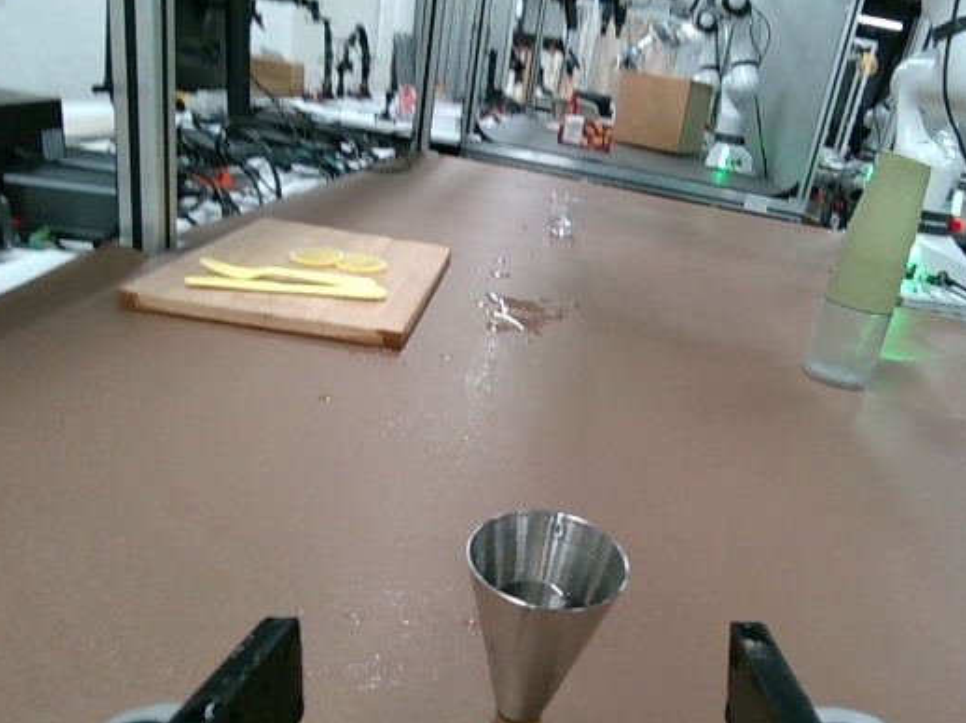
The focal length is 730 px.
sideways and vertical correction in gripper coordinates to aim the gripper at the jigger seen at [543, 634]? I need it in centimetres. 0.4 centimeters to the right, then 2.1 centimeters down
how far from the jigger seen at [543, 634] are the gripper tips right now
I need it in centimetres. roughly 4.8 centimeters
